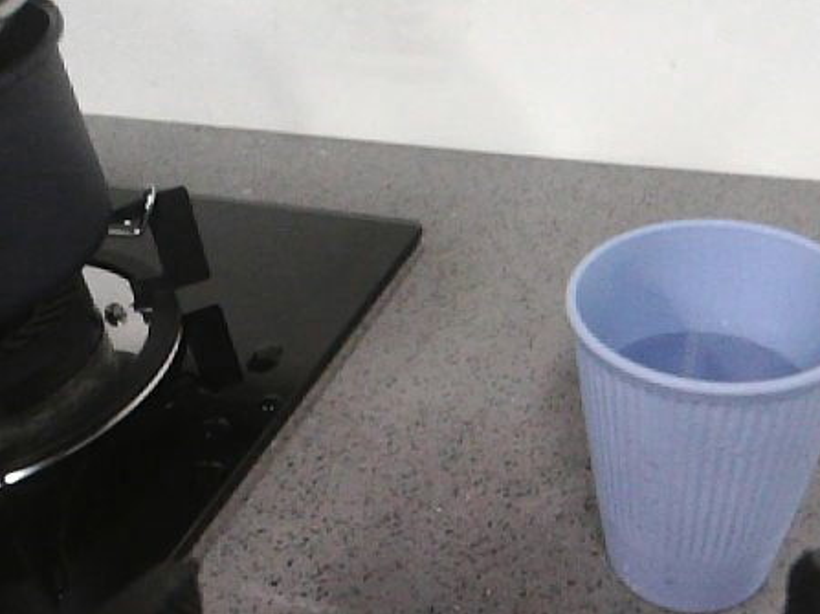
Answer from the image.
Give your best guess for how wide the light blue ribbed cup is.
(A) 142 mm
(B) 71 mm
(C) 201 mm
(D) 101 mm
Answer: B
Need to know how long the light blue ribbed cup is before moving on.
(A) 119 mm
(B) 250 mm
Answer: A
